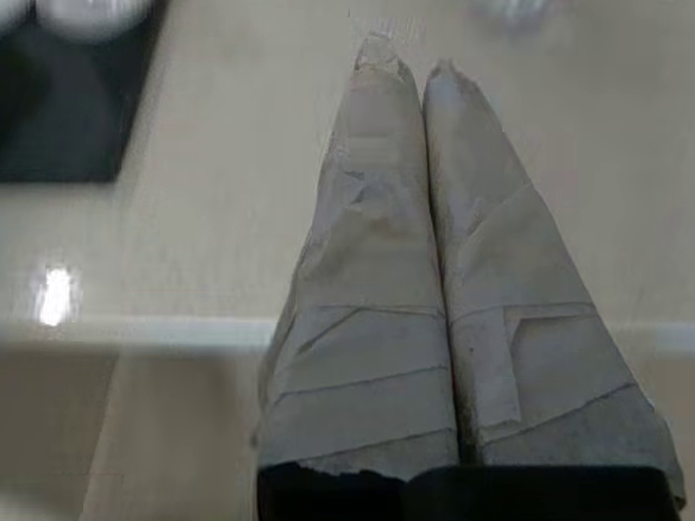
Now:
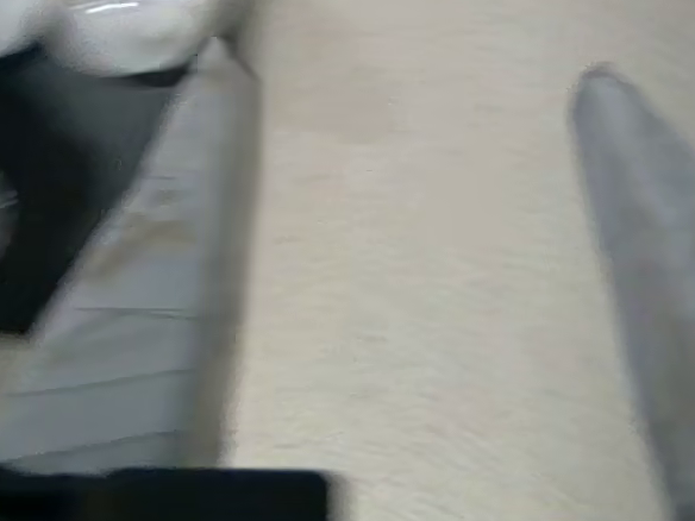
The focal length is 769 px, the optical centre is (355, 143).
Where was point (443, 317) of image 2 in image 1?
[275, 162]
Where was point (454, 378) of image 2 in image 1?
[280, 196]
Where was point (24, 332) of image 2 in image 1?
out of view
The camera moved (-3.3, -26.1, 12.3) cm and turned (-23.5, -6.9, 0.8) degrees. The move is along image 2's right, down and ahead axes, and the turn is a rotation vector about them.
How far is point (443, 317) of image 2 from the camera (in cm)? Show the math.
Match in image 1: (275, 162)
Lens distortion: small
Without the rotation = (275, 162) rotated by (23.5, 6.9, -0.8) degrees = (365, -168)
Disparity in y = -168 - 317 = -485 px
Pixels from centre = -168 - 143 = -311 px
Depth = (focal length * move down - pixels from centre * move ahead) / disparity = (769 * (-26.1) - (-311) * 12.3) / (-485) = (-20070.9 - (-3825.3)) / (-485) = -16245.6 / (-485) = 33.5 cm
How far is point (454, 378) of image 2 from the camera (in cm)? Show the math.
Match in image 1: (280, 196)
Lens distortion: small
Without the rotation = (280, 196) rotated by (23.5, 6.9, -0.8) degrees = (371, -130)
Disparity in y = -130 - 378 = -508 px
Pixels from centre = -130 - 143 = -273 px
Depth = (focal length * move down - pixels from centre * move ahead) / disparity = (769 * (-26.1) - (-273) * 12.3) / (-508) = (-20070.9 - (-3357.9)) / (-508) = -16713 / (-508) = 32.9 cm
